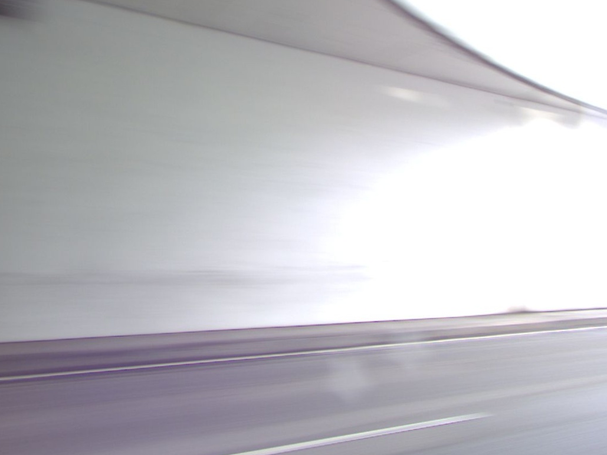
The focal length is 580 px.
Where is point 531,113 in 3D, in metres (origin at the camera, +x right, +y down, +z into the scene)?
(5.38, -2.58, 13.84)

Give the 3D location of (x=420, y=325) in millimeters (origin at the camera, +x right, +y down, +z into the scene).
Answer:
(2026, 1641, 9976)

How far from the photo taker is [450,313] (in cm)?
1055

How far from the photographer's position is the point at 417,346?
8114 mm

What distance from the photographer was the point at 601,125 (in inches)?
606

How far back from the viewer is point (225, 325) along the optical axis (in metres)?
8.37

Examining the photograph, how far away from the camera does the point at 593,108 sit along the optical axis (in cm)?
1522

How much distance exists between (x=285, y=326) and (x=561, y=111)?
32.2ft

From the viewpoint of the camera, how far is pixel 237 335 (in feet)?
27.3

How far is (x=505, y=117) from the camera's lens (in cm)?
1339

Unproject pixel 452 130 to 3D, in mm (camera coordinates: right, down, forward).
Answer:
(3177, -1985, 12536)

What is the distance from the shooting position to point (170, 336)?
7.83 m

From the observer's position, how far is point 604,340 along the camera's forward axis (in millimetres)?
9033
